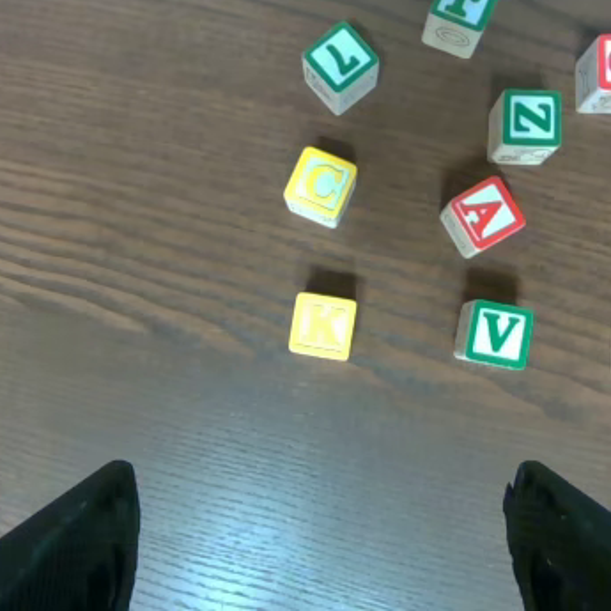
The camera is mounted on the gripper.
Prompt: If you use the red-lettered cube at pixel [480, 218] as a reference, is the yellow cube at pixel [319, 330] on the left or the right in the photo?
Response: left

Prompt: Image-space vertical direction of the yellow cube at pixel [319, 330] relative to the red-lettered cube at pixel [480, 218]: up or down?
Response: down

